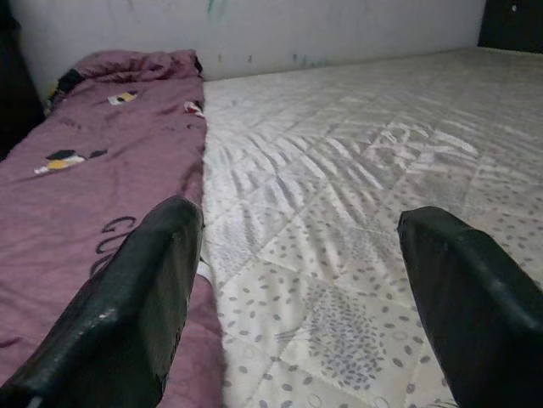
Operator: Which is nearer in depth, the spot at pixel (433, 292) or the spot at pixel (209, 376)?
Robot: spot at pixel (433, 292)
Operator: What depth does the camera see the spot at pixel (253, 303) at, in centimetres? Number only.
Robot: 35
Operator: Depth reading at the spot at pixel (33, 137), in centimetres? Number only.
Robot: 84
Operator: What's the as-the-crow-flies distance from the spot at pixel (306, 172) to the spot at pixel (33, 137), in centimetres? Number only.
Robot: 69
